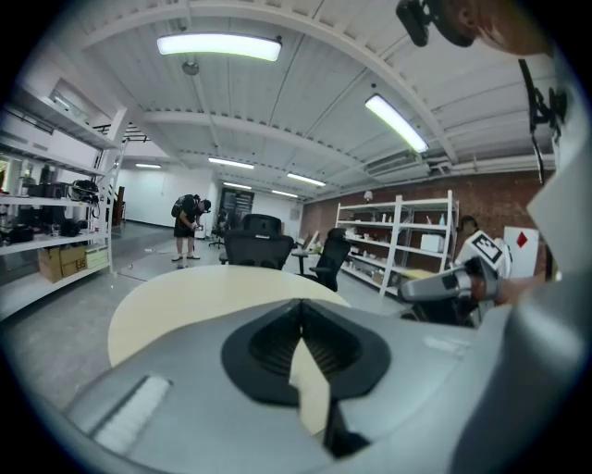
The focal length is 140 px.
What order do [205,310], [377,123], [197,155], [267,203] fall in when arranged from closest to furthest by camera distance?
[205,310] < [377,123] < [197,155] < [267,203]

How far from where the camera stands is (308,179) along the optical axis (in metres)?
3.257

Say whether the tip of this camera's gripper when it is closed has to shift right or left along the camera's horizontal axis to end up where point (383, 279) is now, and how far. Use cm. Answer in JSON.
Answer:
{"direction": "right", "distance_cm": 145.7}

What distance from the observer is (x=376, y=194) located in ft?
10.028

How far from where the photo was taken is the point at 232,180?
4.113m

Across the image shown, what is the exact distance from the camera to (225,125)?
5.462ft

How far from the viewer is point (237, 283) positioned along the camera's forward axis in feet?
1.972

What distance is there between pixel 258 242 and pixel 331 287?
0.847 m

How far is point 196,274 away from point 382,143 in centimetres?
278.7

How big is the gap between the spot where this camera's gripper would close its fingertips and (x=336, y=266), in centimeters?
123.4

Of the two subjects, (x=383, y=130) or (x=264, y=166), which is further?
(x=264, y=166)

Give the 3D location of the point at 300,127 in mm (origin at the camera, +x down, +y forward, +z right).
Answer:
(-1661, 1862, 42)

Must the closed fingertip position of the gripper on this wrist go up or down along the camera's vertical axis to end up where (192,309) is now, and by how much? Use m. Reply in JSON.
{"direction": "down", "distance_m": 0.185}

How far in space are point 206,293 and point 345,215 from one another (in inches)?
152.26

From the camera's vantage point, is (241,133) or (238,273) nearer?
(238,273)

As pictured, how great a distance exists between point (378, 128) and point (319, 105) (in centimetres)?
88.8

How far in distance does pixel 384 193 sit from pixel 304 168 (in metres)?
2.048

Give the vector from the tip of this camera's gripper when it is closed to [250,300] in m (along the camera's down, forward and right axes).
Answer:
(0.203, 0.381, -0.189)

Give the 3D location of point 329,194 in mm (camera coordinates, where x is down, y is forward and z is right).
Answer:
(-1253, 4316, 1035)

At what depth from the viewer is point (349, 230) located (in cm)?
333.5

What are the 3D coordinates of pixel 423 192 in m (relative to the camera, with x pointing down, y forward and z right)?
(-0.769, 1.994, 2.311)

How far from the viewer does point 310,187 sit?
4.246 m

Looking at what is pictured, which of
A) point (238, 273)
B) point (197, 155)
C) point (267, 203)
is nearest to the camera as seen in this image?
point (238, 273)

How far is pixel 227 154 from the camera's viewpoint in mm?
2915

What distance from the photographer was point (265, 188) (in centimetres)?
436.5

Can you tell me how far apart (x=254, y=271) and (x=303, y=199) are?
13.578ft

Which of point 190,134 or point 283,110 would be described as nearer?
point 283,110
